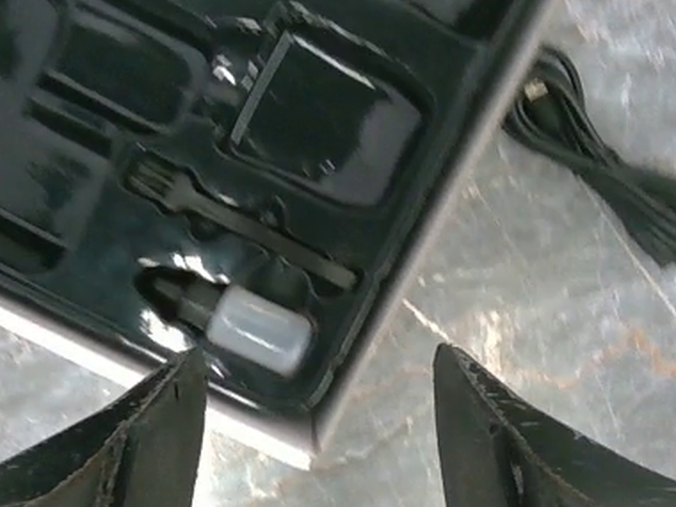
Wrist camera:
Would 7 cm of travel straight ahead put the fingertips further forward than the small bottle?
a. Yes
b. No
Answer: a. Yes
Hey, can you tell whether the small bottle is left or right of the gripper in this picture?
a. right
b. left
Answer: b. left
